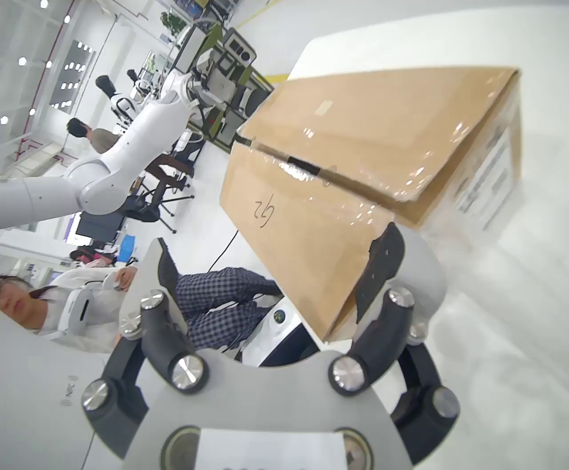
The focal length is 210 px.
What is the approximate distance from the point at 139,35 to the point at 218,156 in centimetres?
431.4

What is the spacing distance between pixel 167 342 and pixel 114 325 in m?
1.037

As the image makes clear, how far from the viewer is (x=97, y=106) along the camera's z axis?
14.393ft

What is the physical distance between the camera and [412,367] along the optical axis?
7.1 cm

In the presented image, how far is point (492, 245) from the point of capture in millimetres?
214

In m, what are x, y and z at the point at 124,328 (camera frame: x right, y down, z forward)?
(-0.056, 0.037, 0.076)

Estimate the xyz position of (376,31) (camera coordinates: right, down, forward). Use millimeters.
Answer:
(218, -422, 424)

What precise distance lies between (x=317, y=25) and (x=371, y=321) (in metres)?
2.525

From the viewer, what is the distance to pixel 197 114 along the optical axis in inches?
20.95

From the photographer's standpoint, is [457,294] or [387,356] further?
[457,294]

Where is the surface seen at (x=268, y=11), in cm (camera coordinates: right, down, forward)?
(-10.4, -299.0, 275.1)

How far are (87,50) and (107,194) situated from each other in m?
6.247

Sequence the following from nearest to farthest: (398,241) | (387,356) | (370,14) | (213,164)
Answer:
(387,356)
(398,241)
(370,14)
(213,164)

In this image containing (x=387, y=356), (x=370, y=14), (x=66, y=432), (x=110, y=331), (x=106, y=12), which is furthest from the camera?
(x=106, y=12)

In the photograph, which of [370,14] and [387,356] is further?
[370,14]

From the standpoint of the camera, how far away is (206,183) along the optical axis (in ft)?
8.268

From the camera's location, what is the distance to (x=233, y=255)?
166.7 cm

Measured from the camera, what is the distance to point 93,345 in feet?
2.416

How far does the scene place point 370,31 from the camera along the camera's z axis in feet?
1.424

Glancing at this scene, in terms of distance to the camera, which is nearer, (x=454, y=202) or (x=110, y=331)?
(x=454, y=202)

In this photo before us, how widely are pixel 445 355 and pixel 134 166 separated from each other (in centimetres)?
63.6

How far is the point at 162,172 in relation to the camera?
283.7cm

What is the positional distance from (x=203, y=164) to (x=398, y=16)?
243.3 cm
